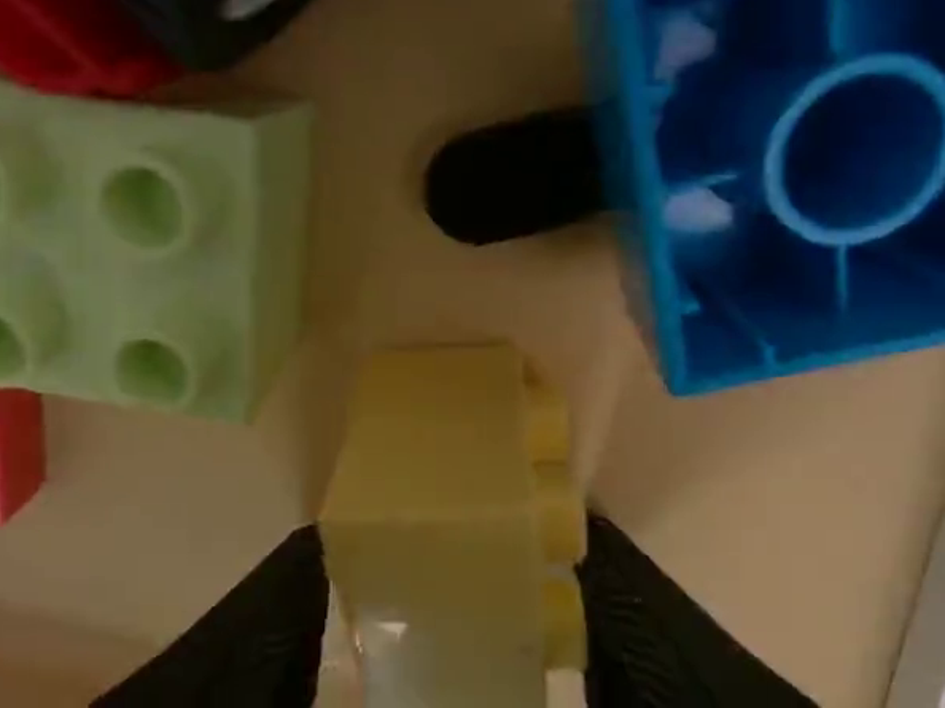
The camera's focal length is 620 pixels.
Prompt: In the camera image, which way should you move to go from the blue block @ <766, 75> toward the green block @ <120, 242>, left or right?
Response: left

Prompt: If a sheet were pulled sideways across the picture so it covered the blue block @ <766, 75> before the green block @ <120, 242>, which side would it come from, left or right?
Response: right

